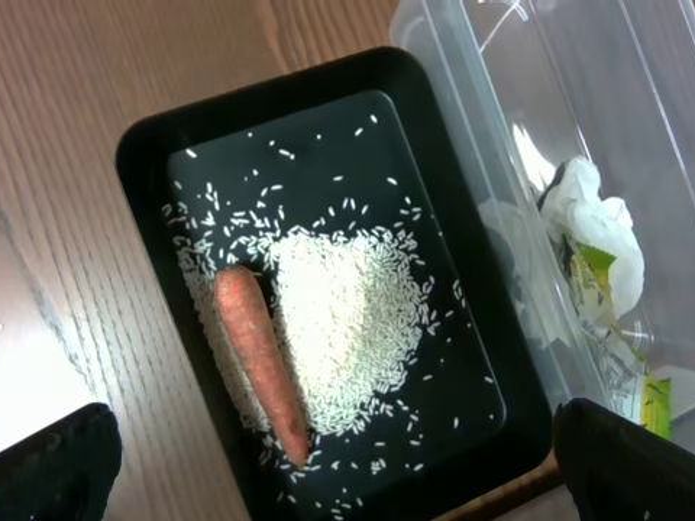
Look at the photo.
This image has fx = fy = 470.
Query: Range to the black tray near (149,151)?
Result: It's about 280 millimetres away.
Query: how far past the orange carrot stick near (265,363) is the crumpled paper near (591,223), depth-wise
Result: My estimate is 41 millimetres.
Query: At what distance from the camera does pixel (472,284) appear?
Result: The camera is 315 millimetres from pixel (472,284).
Query: Next: pixel (608,329) or pixel (225,149), which is closer to the camera?
Result: The closer one is pixel (608,329).
Query: Need depth of pixel (225,453) from the camera.
Result: About 269 millimetres from the camera.
Query: How far does the camera sit from pixel (58,293)?
Result: I'd estimate 274 millimetres.
